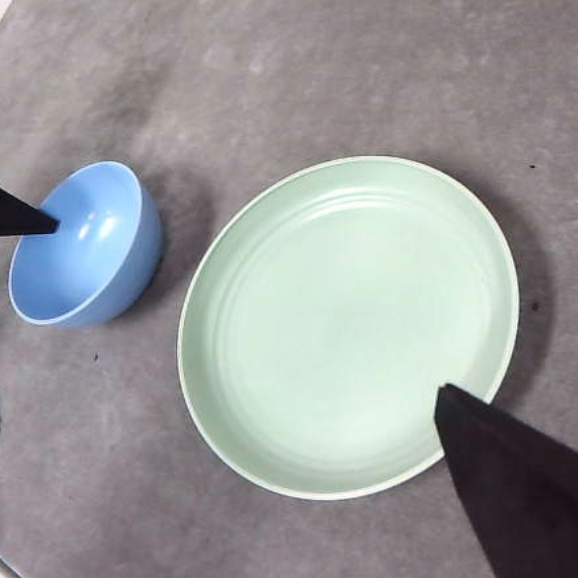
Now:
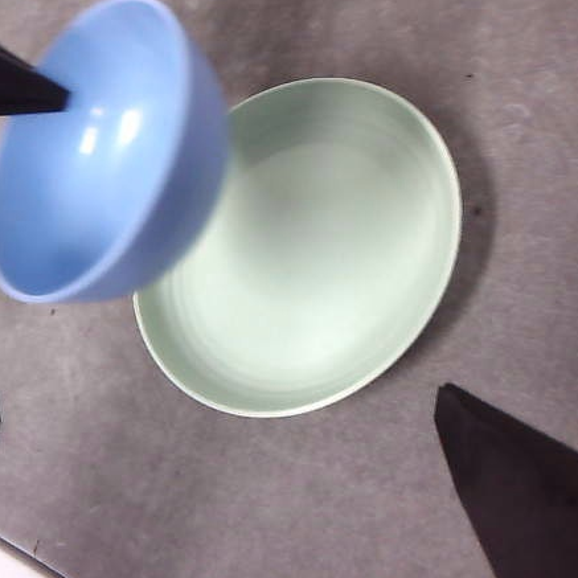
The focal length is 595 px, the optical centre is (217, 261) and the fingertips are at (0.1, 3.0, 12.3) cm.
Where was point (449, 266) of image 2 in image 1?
[503, 362]
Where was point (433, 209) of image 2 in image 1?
[488, 296]
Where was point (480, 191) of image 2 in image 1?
[539, 285]
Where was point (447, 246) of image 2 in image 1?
[503, 341]
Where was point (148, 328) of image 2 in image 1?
[189, 387]
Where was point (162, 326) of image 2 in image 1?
[204, 386]
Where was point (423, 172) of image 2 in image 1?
[479, 257]
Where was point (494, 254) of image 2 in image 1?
[550, 353]
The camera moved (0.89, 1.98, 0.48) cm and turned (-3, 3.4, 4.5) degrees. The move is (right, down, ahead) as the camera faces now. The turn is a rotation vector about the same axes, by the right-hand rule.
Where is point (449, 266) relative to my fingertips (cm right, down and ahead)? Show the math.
Match in image 1: (503, 362)
Lens distortion: small
Without the rotation = (503, 362) rotated by (3, -3.4, -4.5) degrees = (465, 307)
Disparity in y = 307 - 266 = 41 px
Pixels from centre = 307 - 261 = 46 px
Depth = (focal length * move down - pixels from centre * move ahead) / disparity = (595 * 1.98 - 46 * 0.48) / 41 = (1178.1 - 22.08) / 41 = 1156.02 / 41 = 28.2 cm
Right of the camera = (x - centre x) * depth / focal length = (449 - 217) * 28.2 / 595 = 11.0 cm
Down from the camera = (y - centre y) * depth / focal length = (266 - 261) * 28.2 / 595 = 0.2 cm
From the fingertips = (right, down, depth) - fingertips = (11.0, 0.2, 28.2) - (0.1, 3.0, 12.3) = (10.9, -2.8, 15.9) cm
Between the fingers? no
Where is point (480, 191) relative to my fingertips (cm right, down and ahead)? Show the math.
Match in image 1: (539, 285)
Lens distortion: small
Without the rotation = (539, 285) rotated by (3, -3.4, -4.5) degrees = (495, 230)
Disparity in y = 230 - 191 = 39 px
Pixels from centre = 230 - 261 = -31 px
Depth = (focal length * move down - pixels from centre * move ahead) / disparity = (595 * 1.98 - (-31) * 0.48) / 39 = (1178.1 - (-14.88)) / 39 = 1192.98 / 39 = 30.6 cm
Right of the camera = (x - centre x) * depth / focal length = (480 - 217) * 30.6 / 595 = 13.5 cm
Down from the camera = (y - centre y) * depth / focal length = (191 - 261) * 30.6 / 595 = -3.6 cm
From the fingertips = (right, down, depth) - fingertips = (13.5, -3.6, 30.6) - (0.1, 3.0, 12.3) = (13.4, -6.6, 18.3) cm
Between the fingers? no
